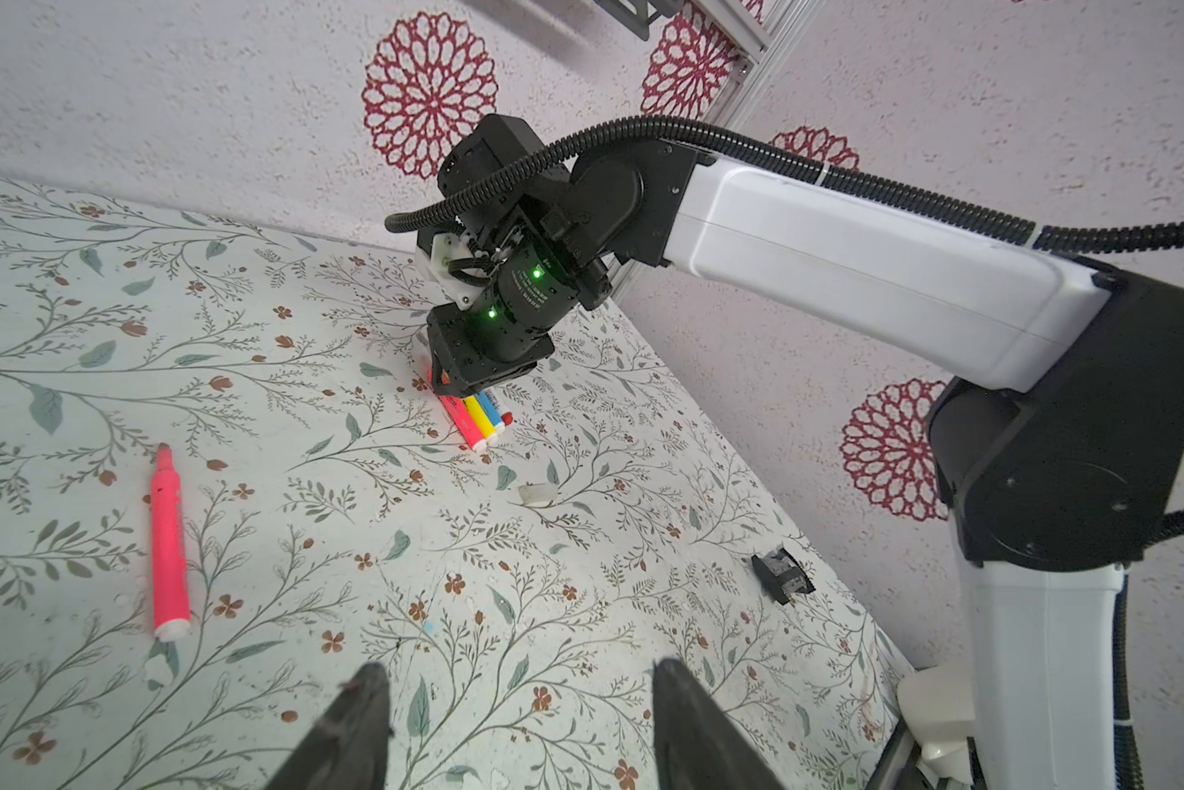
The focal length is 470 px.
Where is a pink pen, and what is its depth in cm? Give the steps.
Position in the image: (167, 517)
Edge pixels: (166, 444), (173, 639)
Span in the image = √((173 − 166)² + (639 − 444)²) = 195 px
Physical span ≈ 12.1 cm
Distance from the camera = focal length × physical span ÷ span in the image = 470 × 12.1 ÷ 195 = 29.2 cm
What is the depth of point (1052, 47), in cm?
51.1
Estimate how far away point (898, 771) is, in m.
0.45
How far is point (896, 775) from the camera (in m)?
0.45
